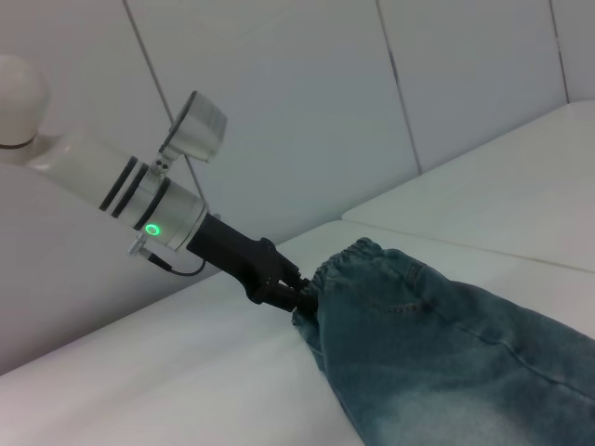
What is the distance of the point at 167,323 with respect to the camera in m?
0.774

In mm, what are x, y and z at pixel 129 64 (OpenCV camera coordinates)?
(-253, -233, 826)

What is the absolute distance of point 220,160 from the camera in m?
0.898

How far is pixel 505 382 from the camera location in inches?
16.61

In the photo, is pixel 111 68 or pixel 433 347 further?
pixel 111 68

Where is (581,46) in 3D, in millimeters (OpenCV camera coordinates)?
(541, -346, 1106)

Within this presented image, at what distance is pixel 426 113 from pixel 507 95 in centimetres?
19.3

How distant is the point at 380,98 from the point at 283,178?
232mm

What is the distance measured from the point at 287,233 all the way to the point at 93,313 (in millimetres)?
334

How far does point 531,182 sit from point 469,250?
224 mm

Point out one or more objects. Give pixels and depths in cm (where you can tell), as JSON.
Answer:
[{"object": "pale tiled wall", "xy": [372, 111], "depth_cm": 100.1}, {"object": "elastic waist", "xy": [358, 261]}]

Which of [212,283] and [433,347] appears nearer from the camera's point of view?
[433,347]

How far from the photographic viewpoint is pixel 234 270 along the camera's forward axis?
562 mm

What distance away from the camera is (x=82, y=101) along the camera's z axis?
805mm

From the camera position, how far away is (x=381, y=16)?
97.1 centimetres

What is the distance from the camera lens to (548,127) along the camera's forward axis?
1.076m

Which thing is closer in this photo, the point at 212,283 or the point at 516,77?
the point at 212,283

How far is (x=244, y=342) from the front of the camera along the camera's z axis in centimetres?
63.9
